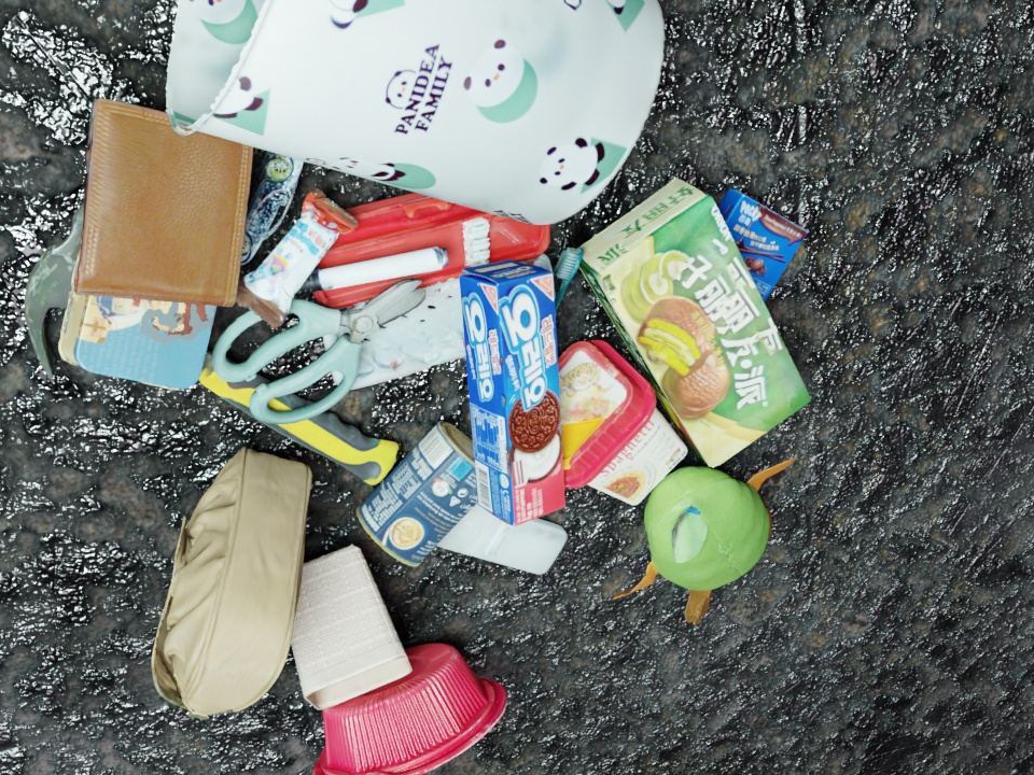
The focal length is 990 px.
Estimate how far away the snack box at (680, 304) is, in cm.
85.9
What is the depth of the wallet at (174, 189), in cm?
63.7
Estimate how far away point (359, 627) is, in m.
0.825
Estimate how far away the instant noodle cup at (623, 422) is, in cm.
88.9
